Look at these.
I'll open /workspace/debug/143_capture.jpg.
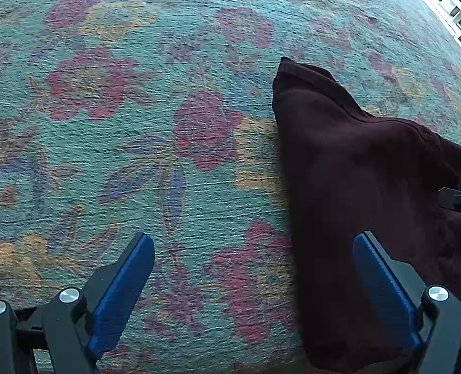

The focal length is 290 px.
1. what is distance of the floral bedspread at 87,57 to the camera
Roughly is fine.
In camera coordinates, the floral bedspread at 87,57 has a depth of 18 cm.
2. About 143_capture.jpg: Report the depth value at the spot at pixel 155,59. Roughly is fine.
The distance between the lens and the spot at pixel 155,59 is 20 cm.
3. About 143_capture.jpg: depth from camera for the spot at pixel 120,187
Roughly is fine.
The spot at pixel 120,187 sits 15 cm from the camera.
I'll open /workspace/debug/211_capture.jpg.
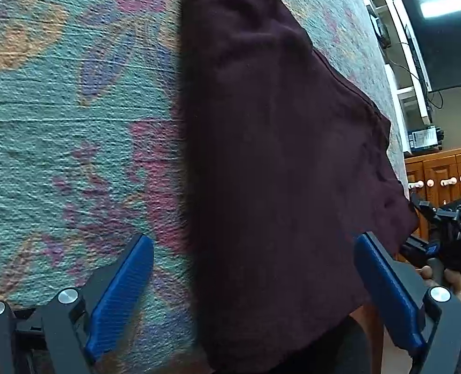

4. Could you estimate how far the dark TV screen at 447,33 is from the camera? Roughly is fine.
The depth of the dark TV screen at 447,33 is 111 cm.
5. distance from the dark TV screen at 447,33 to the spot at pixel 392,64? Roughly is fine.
The segment joining the dark TV screen at 447,33 and the spot at pixel 392,64 has a length of 43 cm.
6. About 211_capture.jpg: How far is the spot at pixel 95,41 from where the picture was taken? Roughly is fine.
Measured from the camera, the spot at pixel 95,41 is 9 cm away.
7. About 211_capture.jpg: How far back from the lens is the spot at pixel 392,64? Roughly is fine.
From where the picture was taken, the spot at pixel 392,64 is about 136 cm away.
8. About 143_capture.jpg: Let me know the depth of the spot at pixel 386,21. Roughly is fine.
Relative to the camera, the spot at pixel 386,21 sits at a depth of 40 cm.
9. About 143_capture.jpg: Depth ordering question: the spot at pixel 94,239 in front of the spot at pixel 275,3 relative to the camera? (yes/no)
yes
